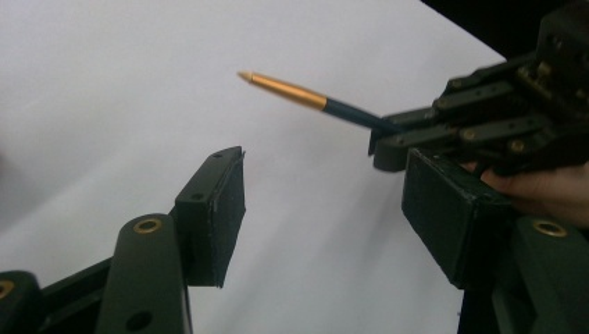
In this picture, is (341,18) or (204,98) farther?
(341,18)

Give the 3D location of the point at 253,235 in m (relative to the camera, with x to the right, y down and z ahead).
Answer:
(-0.027, 0.045, 0.196)

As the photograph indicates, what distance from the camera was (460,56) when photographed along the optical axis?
0.410 m

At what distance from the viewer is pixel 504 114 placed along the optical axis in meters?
0.181

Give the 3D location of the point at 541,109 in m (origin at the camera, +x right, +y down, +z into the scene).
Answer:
(0.139, -0.033, 0.168)

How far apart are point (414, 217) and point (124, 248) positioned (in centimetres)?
8.2

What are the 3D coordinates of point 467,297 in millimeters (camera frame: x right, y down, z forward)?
(129, 97, 224)

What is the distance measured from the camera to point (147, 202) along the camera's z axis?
0.185 metres

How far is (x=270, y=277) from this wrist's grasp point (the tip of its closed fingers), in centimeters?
10.3

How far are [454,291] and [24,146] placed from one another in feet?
0.996

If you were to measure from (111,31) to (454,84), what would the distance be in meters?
0.262

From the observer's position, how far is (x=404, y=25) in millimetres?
404

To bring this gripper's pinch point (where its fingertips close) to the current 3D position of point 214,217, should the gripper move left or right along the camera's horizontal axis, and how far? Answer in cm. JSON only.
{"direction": "left", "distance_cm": 3.0}

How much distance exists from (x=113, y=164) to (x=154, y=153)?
0.025 meters

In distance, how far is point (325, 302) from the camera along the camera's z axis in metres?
0.190

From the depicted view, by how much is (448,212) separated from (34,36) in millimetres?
289

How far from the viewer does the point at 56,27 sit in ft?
0.749

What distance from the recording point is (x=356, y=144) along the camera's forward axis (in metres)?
0.268

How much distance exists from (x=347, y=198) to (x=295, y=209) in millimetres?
46

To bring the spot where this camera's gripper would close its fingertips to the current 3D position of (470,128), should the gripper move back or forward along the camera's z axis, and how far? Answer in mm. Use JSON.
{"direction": "forward", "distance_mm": 46}

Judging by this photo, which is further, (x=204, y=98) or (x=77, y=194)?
(x=204, y=98)

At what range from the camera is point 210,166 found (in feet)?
0.300

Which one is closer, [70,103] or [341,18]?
[70,103]

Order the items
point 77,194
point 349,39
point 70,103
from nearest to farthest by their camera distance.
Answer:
1. point 77,194
2. point 70,103
3. point 349,39

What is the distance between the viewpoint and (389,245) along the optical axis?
0.226 meters

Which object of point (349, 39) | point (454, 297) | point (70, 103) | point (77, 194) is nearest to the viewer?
point (77, 194)

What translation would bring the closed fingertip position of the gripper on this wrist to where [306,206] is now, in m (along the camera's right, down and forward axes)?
(-0.001, 0.027, 0.108)
